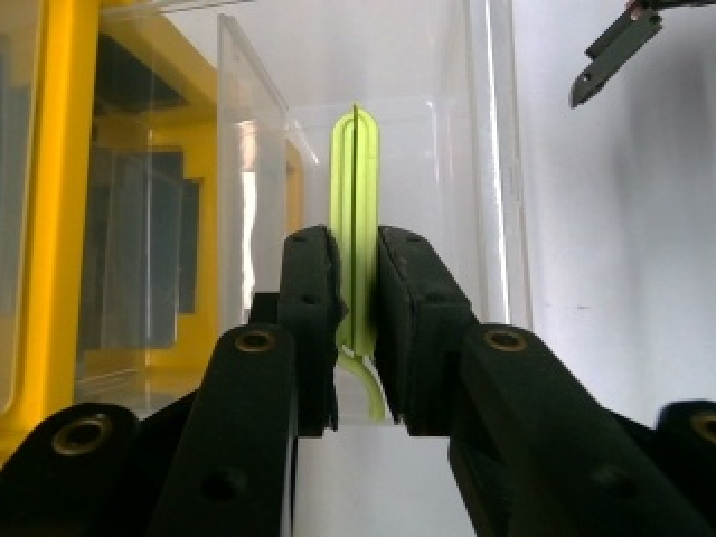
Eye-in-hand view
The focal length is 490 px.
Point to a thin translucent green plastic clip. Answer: (356, 202)
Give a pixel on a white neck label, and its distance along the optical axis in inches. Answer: I'd need a view that shows the white neck label, and this one doesn't.
